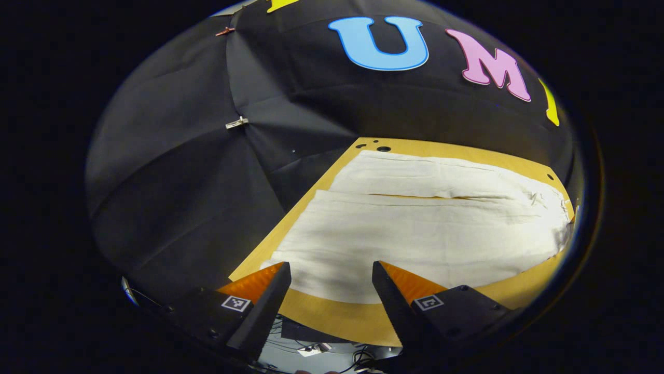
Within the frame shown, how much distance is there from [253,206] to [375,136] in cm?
65.7

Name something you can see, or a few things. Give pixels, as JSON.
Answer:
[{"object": "wooden table", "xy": [342, 317]}]

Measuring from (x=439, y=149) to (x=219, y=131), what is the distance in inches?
33.61

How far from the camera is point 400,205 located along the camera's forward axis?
0.941 ft

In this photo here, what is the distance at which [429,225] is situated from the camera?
0.230m

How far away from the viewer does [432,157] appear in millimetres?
462

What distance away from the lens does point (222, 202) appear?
581 mm

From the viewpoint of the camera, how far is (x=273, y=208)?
0.776 meters

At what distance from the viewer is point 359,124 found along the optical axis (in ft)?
2.131

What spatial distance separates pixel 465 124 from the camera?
42.3cm

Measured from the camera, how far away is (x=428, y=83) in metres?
0.370

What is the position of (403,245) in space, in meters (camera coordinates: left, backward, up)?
(-0.104, -0.212, -0.093)

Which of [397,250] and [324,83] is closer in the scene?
[397,250]

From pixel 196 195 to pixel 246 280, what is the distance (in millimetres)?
598

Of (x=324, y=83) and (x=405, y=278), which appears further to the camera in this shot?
(x=324, y=83)

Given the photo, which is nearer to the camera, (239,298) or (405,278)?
(239,298)

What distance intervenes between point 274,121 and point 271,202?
426mm

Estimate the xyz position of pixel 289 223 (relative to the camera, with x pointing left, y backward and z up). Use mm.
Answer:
(88, -332, -80)
